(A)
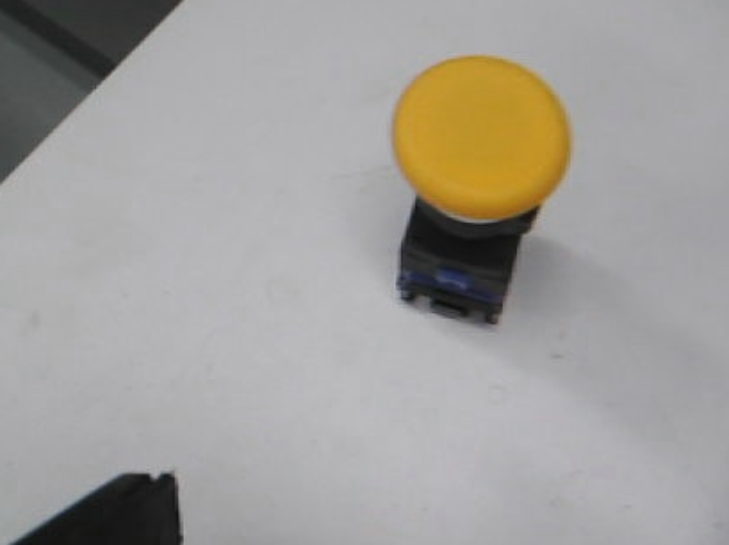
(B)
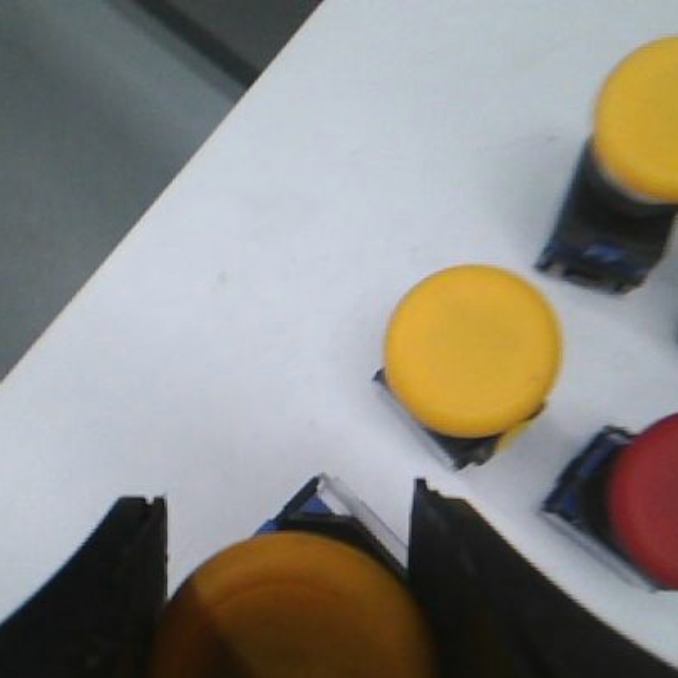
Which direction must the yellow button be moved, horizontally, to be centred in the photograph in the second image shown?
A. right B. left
B. left
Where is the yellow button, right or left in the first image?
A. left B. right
B. right
